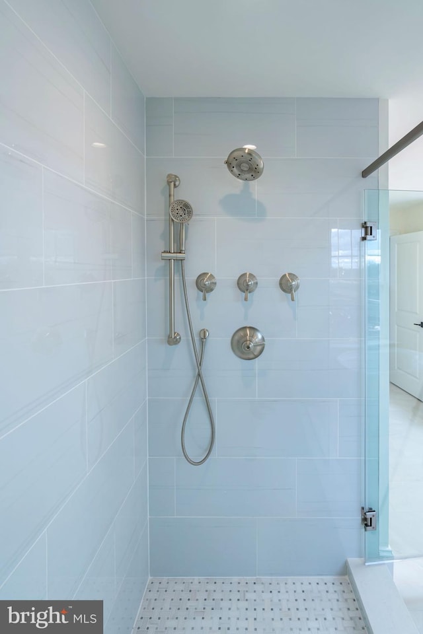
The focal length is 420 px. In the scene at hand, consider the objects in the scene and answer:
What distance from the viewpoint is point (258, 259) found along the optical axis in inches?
83.0

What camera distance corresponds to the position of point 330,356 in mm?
2135

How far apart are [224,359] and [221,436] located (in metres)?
0.39

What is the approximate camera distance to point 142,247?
6.76 feet

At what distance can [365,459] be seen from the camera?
6.98 feet

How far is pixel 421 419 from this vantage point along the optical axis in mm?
1899

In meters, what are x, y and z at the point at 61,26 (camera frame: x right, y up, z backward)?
(-0.41, 0.79, -1.16)

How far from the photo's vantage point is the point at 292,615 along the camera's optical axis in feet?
6.24

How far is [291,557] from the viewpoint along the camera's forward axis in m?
2.16

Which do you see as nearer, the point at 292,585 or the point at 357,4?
the point at 357,4

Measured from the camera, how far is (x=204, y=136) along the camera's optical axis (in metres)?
2.08

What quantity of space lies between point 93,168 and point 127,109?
549 mm

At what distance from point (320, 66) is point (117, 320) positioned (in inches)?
53.3

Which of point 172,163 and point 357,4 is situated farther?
point 172,163

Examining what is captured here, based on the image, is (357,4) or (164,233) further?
(164,233)

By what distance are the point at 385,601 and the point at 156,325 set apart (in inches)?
63.8

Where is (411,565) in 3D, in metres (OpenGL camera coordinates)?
(0.93, -1.16, -1.98)

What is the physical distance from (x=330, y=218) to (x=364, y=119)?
51 cm

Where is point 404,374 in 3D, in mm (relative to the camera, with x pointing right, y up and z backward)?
(893, -267, -1964)

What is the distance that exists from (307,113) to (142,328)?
133cm

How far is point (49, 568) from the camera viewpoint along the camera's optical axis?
43.0 inches
